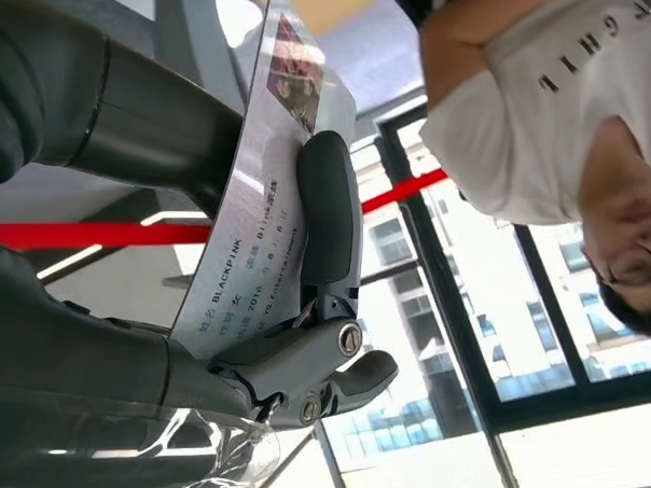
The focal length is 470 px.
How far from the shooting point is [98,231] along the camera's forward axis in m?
0.856

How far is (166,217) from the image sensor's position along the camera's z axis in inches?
88.77

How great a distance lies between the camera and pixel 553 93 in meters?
0.679

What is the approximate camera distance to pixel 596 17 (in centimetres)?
66.2

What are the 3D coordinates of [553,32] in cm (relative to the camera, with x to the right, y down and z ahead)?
(32.8, -30.5, 67.3)

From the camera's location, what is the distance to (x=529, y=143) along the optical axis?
0.701 meters

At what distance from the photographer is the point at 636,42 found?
66.3 cm

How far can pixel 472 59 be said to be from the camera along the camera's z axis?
72.2cm

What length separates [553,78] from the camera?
2.219 ft

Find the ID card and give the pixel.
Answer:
(261,197)

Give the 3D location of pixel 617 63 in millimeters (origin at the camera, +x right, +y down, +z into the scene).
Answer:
(412, -257, 663)
